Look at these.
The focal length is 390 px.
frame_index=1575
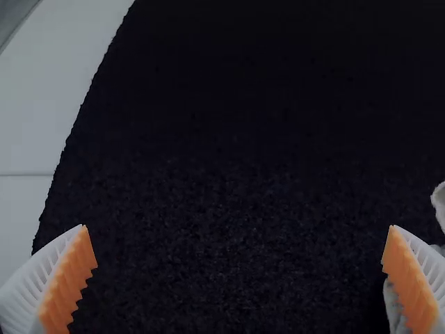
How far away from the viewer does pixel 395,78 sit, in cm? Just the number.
32.7
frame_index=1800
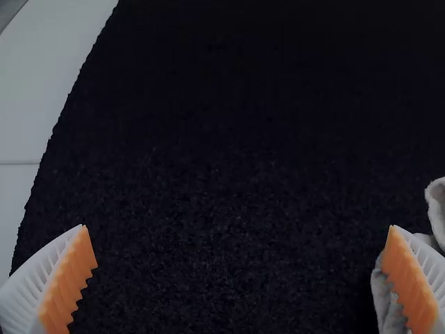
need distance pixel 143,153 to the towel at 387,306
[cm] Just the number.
19.0
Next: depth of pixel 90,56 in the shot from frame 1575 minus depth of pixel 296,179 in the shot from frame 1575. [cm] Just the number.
12.0
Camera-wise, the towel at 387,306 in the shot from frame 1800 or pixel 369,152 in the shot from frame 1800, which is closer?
towel at 387,306 in the shot from frame 1800
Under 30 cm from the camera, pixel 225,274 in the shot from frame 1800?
Yes.
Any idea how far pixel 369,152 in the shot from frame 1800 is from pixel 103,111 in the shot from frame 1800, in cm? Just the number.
21.1
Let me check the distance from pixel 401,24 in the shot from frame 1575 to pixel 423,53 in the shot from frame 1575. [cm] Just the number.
5.9
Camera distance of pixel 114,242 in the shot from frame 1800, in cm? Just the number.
22.3
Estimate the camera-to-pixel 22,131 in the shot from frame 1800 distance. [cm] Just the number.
29.8
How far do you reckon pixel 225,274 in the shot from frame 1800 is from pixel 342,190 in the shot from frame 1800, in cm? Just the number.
9.6
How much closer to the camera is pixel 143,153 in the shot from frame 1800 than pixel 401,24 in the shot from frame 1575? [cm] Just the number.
12.7
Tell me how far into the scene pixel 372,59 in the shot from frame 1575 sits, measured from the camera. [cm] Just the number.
34.3
